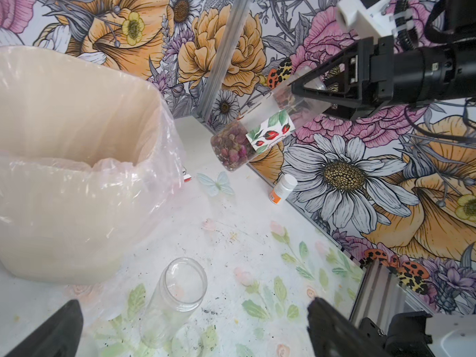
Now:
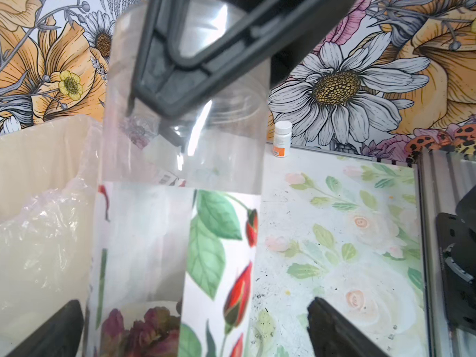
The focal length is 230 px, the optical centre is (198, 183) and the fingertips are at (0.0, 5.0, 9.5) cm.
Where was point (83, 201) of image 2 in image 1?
[146, 187]
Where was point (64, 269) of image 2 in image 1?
[107, 235]
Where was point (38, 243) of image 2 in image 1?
[101, 206]
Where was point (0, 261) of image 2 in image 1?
[61, 203]
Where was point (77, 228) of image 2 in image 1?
[133, 207]
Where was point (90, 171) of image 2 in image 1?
[159, 159]
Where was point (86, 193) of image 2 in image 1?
[149, 180]
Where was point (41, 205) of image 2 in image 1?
[118, 175]
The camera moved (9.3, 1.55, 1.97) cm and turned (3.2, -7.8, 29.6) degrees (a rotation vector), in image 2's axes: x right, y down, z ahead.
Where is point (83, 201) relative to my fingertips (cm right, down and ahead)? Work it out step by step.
In image 1: (146, 187)
Lens distortion: small
Without the rotation = (146, 187) rotated by (-3.2, 7.8, -29.6) degrees = (188, 216)
Shift in x = 188 - 83 = 105 px
Pixels from centre = 188 - 198 = -10 px
Depth = (focal length * move right - pixels from centre * move ahead) / shift = (230 * 9.3 - (-10) * 1.97) / 105 = (2139 - (-19.7)) / 105 = 2158.7 / 105 = 20.6 cm
Right of the camera = (x - centre x) * depth / focal length = (83 - 198) * 20.6 / 230 = -10.3 cm
Down from the camera = (y - centre y) * depth / focal length = (201 - 183) * 20.6 / 230 = 1.6 cm
From the fingertips = (right, down, depth) - fingertips = (-10.3, 1.6, 20.6) - (0.0, 5.0, 9.5) = (-10.3, -3.4, 11.1) cm
If I closed now, would that point be between the fingertips? no
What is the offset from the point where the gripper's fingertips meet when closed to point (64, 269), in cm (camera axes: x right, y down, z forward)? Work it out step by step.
In image 1: (107, 235)
Lens distortion: small
Without the rotation = (107, 235) rotated by (-3.2, 7.8, -29.6) degrees = (178, 276)
Shift in x = 178 - 64 = 114 px
Pixels from centre = 178 - 198 = -20 px
Depth = (focal length * move right - pixels from centre * move ahead) / shift = (230 * 9.3 - (-20) * 1.97) / 114 = (2139 - (-39.4)) / 114 = 2178.4 / 114 = 19.1 cm
Right of the camera: about -11.2 cm
Down from the camera: about 6.7 cm
From the fingertips = (right, down, depth) - fingertips = (-11.2, 6.7, 19.1) - (0.0, 5.0, 9.5) = (-11.2, 1.7, 9.6) cm
If I closed now, would that point be between the fingertips? no
